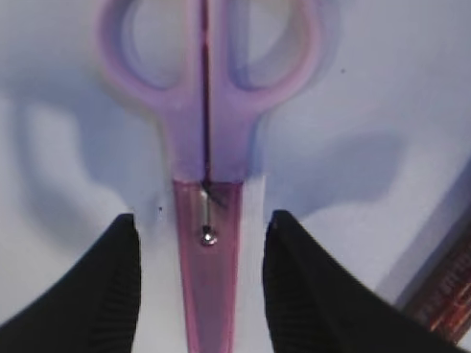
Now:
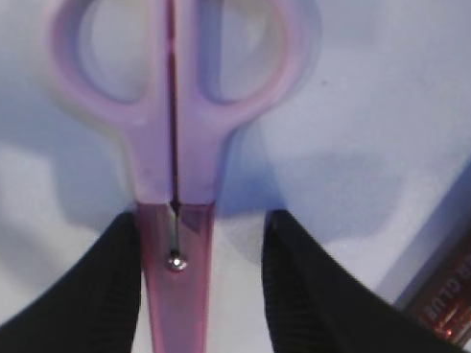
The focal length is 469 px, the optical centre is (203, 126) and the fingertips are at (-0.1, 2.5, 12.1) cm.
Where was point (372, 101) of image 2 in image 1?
[387, 88]
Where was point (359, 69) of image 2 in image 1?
[374, 58]
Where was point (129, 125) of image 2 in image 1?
[166, 109]
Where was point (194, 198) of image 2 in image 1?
[224, 176]
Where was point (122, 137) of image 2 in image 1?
[159, 120]
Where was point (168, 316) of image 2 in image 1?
[199, 288]
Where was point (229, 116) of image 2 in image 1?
[257, 102]
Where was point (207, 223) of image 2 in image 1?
[236, 201]
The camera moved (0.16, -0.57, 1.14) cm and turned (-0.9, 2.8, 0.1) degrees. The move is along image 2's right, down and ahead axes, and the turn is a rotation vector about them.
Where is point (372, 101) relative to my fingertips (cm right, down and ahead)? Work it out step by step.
In image 1: (387, 88)
Lens distortion: small
Without the rotation = (387, 88) rotated by (0.9, -2.8, -0.1) degrees = (361, 81)
Shift in y = 81 - 101 = -20 px
Pixels from centre = 81 - 126 = -45 px
Depth = (focal length × move down - pixels from centre × move ahead) / shift = (469 × (-0.57) - (-45) × 1.14) / (-20) = (-267.33 - (-51.3)) / (-20) = -216.03 / (-20) = 10.8 cm
Right of the camera = (x - centre x) × depth / focal length = (372 - 203) × 10.8 / 469 = 3.9 cm
Down from the camera = (y - centre y) × depth / focal length = (101 - 126) × 10.8 / 469 = -0.6 cm
From the fingertips = (right, down, depth) - fingertips = (3.9, -0.6, 10.8) - (-0.1, 2.5, 12.1) = (4.0, -3.1, -1.3) cm
Between the fingers? no
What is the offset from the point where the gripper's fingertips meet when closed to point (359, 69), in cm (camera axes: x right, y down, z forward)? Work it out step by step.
In image 1: (374, 58)
Lens distortion: small
Without the rotation = (374, 58) rotated by (0.9, -2.8, -0.1) degrees = (349, 51)
Shift in y = 51 - 69 = -18 px
Pixels from centre = 51 - 126 = -75 px
Depth = (focal length × move down - pixels from centre × move ahead) / shift = (469 × (-0.57) - (-75) × 1.14) / (-18) = (-267.33 - (-85.5)) / (-18) = -181.83 / (-18) = 10.1 cm
Right of the camera = (x - centre x) × depth / focal length = (359 - 203) × 10.1 / 469 = 3.4 cm
Down from the camera = (y - centre y) × depth / focal length = (69 - 126) × 10.1 / 469 = -1.2 cm
From the fingertips = (right, down, depth) - fingertips = (3.4, -1.2, 10.1) - (-0.1, 2.5, 12.1) = (3.5, -3.7, -2.0) cm
Between the fingers? no
